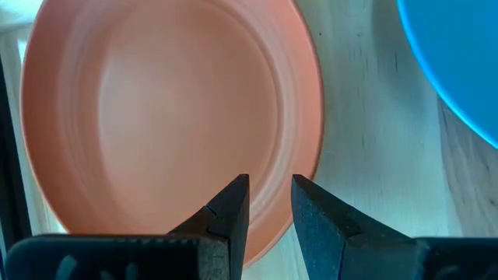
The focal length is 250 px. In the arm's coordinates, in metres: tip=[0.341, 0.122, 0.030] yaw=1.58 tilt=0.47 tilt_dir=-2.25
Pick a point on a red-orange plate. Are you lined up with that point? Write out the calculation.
Red-orange plate: at (163, 117)
Where the gripper would land: (290, 173)
Offset right in the picture: about -0.087 m
Offset up in the picture: about 0.032 m
Picture right, in the arm's axes = (cos(yaw), sin(yaw)) = (cos(1.58), sin(1.58)) = (-0.009, 1.000)
Picture up, in the arm's axes = (-sin(yaw), cos(yaw)) = (-1.000, -0.009)
Move = offset right * picture right + offset up * picture up = -0.087 * (-0.009, 1.000) + 0.032 * (-1.000, -0.009) = (-0.031, -0.087) m
Target = tip + move = (0.341, 0.122) + (-0.031, -0.087) = (0.310, 0.035) m
Distance to move = sqrt((-0.031)^2 + (-0.087)^2) = 0.092 m
Lined up (within 0.02 m)? 0.092 >= 0.02, so no
